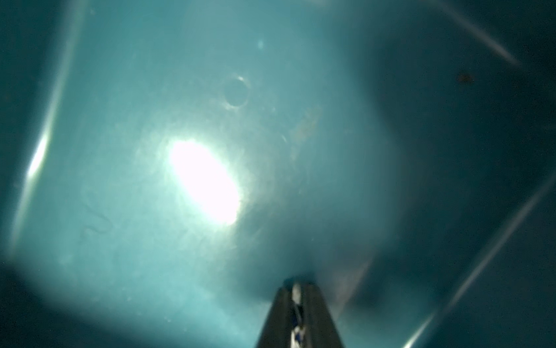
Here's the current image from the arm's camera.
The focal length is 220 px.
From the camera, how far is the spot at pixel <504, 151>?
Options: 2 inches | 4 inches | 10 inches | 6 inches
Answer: 4 inches
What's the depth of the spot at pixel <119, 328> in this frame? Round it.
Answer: 4 inches
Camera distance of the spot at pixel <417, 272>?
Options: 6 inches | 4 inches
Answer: 4 inches
